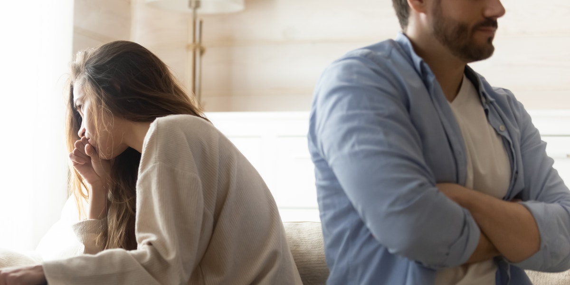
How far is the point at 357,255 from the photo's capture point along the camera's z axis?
1.11 metres

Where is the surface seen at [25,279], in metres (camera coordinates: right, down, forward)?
(-0.38, 0.20, 0.96)

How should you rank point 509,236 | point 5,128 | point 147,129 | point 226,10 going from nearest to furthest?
1. point 509,236
2. point 147,129
3. point 5,128
4. point 226,10

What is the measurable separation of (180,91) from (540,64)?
6.89 feet

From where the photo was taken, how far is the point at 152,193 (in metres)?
1.09

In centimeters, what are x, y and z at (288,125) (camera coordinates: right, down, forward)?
(1, -7, 270)

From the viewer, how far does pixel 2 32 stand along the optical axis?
2.50 meters

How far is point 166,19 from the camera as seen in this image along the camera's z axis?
3.49 meters

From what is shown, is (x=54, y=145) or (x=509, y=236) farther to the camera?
(x=54, y=145)

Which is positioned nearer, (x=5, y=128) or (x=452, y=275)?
(x=452, y=275)

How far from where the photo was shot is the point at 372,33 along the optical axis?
3.21m

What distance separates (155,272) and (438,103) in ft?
1.85

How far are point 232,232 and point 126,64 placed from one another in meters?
0.52

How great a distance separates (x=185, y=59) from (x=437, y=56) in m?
2.43

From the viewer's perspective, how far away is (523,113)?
1.37 meters

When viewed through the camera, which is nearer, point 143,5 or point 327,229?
point 327,229

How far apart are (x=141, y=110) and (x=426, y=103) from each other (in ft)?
2.14

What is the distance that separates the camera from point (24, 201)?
8.51 ft

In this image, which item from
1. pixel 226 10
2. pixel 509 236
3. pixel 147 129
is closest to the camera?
pixel 509 236

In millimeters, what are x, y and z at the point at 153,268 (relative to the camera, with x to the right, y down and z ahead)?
(-211, 202, 1047)

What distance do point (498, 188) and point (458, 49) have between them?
0.86ft

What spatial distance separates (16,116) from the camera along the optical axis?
257 cm

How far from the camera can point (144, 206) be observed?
1.10 metres
